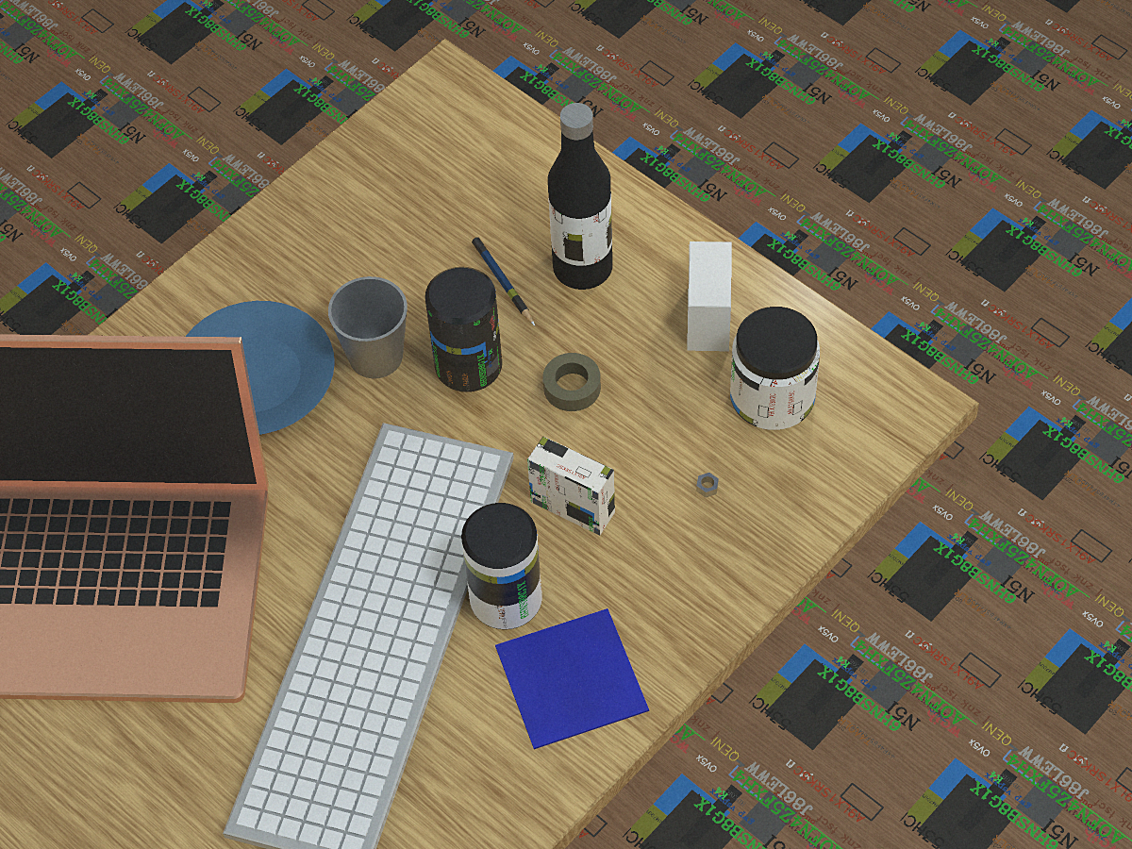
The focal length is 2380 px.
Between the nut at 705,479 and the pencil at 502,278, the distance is 0.30 m.
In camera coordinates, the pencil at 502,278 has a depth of 2.36 m.
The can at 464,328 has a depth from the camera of 2.20 m.
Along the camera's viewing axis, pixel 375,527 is 2.20 m out.
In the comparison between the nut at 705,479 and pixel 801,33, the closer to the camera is the nut at 705,479.
